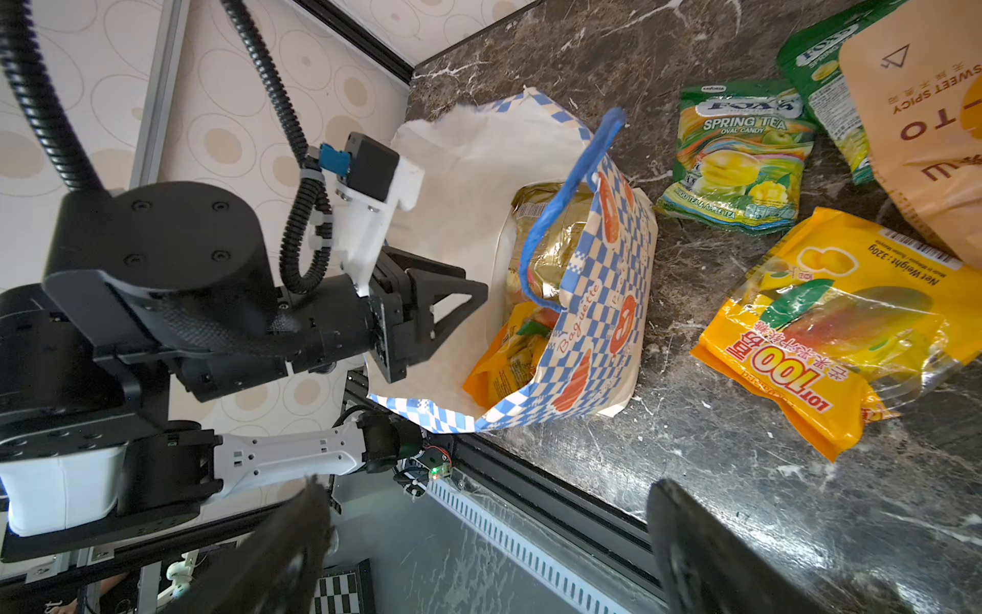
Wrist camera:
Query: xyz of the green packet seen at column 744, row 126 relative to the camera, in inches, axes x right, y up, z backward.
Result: 10.1, 6.6, -13.6
